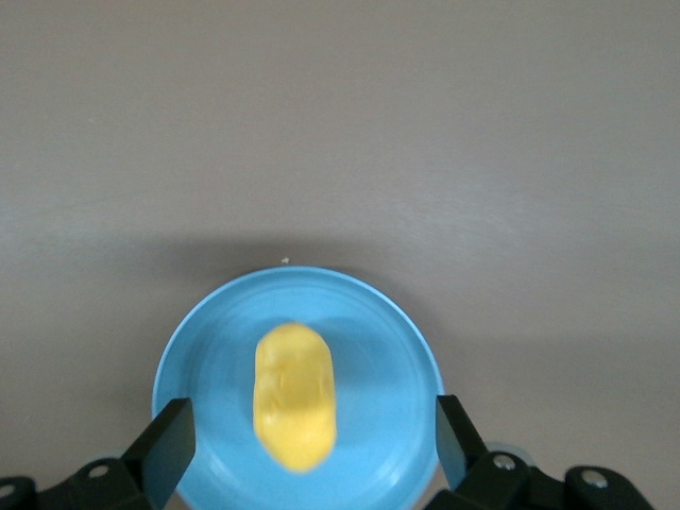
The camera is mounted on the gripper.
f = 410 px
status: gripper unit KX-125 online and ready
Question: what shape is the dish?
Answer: round

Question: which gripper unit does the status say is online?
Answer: KX-125

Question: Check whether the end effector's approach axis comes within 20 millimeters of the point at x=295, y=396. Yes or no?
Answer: No.

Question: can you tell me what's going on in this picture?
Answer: a lumpy, oblong yellow object sits on a round blue plate on a plain greyish surface, with two black gripper fingers reaching in from the bottom corners.

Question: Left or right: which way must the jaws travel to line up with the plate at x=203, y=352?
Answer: Left.

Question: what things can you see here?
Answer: a blue plate, a yellow oblong object, black gripper fingers and a greyish surface.

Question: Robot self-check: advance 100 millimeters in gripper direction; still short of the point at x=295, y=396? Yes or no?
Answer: No.

